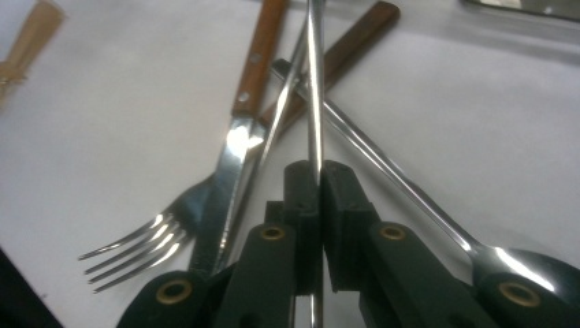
- measured depth of the spoon seen at <534, 263> (m): 0.085
- sensor-to-point <78, 290> distance (m): 0.150
- point <40, 38> z distance from camera (m): 0.256
- camera distance point <108, 110> minus the knife seen at <253, 75> (m): 0.037
- larger camera distance point <156, 126> or point <293, 237>: point <156, 126>
- camera range to point <145, 66> (m): 0.210
- camera depth of point <375, 272> (m): 0.064
